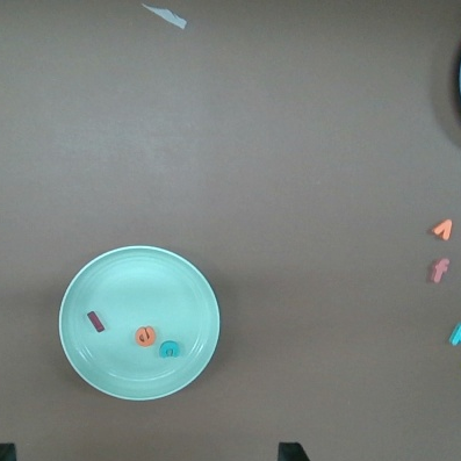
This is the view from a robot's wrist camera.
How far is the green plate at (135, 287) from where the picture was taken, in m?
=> 0.567
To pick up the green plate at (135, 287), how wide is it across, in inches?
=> 7.7
